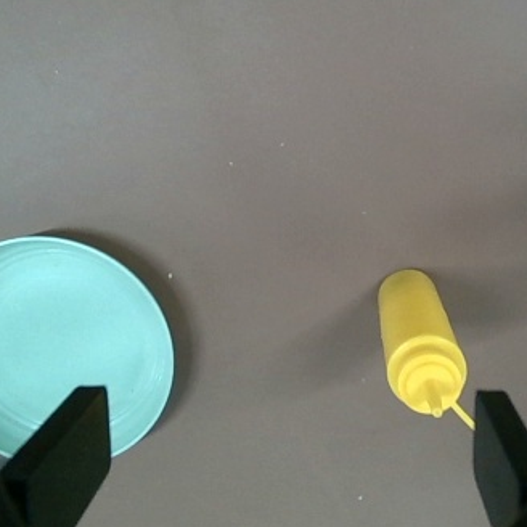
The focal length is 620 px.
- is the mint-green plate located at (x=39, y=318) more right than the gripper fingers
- No.
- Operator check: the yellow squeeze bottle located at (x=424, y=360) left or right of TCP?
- Right.
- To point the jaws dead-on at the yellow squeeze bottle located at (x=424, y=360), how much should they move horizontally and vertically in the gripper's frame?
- Right 6.3 cm, then down 6.8 cm.
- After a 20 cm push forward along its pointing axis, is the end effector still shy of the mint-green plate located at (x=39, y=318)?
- Yes.
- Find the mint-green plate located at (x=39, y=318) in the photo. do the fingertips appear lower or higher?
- Lower.
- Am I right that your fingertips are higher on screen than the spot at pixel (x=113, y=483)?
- Yes.
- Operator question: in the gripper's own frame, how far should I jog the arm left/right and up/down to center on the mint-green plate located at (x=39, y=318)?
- Left 23.1 cm, then down 9.5 cm.
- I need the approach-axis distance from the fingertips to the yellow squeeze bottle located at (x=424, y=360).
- 18.8 cm.
